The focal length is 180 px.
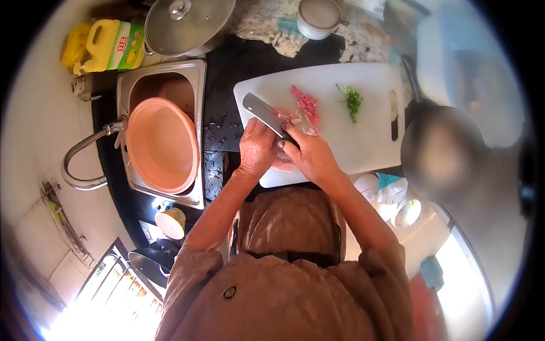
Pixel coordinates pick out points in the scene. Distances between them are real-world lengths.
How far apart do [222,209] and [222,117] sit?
0.785 feet

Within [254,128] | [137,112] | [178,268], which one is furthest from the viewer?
[137,112]

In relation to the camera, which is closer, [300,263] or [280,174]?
[300,263]

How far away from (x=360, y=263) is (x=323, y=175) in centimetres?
18.7

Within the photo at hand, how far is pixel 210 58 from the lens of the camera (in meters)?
0.35

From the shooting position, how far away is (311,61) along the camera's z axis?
1.112 ft

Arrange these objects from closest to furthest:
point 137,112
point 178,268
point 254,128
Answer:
point 178,268 < point 254,128 < point 137,112

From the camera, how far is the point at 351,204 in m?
0.28

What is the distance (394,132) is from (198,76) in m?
0.55

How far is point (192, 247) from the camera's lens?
0.31 m

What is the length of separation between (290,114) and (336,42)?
0.741 ft

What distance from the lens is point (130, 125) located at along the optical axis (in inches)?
18.00

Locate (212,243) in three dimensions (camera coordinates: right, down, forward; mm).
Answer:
(-112, 140, 332)

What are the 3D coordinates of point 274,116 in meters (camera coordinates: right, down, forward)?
(0.018, -0.132, 0.370)

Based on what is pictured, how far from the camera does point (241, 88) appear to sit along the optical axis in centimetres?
38.0

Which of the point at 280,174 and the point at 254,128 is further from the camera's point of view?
the point at 280,174

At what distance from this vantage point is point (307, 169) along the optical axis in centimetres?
31.2

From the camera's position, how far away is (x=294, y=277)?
0.23 metres

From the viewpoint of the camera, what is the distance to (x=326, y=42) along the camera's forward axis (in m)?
0.31

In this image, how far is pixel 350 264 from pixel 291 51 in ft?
1.57

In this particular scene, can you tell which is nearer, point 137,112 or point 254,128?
point 254,128

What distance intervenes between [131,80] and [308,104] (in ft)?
1.85

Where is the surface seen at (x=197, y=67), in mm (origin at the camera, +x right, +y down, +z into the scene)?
(-178, -283, 363)
